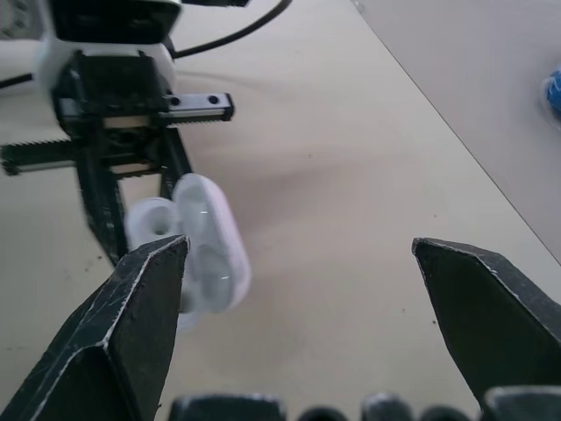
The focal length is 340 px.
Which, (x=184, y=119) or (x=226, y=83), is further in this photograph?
(x=226, y=83)

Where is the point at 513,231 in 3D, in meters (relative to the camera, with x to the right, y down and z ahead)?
(0.179, 0.016, 0.262)

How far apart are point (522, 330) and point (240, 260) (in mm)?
80

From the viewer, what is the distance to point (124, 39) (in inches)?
5.65

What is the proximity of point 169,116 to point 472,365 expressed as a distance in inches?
5.60

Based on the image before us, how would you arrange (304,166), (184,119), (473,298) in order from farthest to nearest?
(304,166), (184,119), (473,298)

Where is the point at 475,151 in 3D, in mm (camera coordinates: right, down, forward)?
(172, -54, 302)

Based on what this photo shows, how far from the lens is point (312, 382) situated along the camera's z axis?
18.3 cm

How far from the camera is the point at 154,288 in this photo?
0.07 meters

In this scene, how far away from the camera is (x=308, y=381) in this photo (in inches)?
7.20

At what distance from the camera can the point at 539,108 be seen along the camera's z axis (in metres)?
0.34

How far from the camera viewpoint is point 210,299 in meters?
0.12

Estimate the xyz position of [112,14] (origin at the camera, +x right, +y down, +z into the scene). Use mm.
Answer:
(-67, -78, 133)

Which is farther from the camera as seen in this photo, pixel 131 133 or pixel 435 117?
pixel 435 117

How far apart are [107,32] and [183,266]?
0.348 feet

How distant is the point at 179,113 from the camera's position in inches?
6.11

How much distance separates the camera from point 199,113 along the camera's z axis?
164 mm

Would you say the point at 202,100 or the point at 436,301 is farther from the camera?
the point at 202,100

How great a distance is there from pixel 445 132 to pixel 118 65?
0.897 ft

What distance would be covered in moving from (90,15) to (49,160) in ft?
0.20

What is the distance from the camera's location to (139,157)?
15.8 centimetres

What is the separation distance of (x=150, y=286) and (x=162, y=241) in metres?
0.02

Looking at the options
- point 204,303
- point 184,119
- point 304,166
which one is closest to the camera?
point 204,303
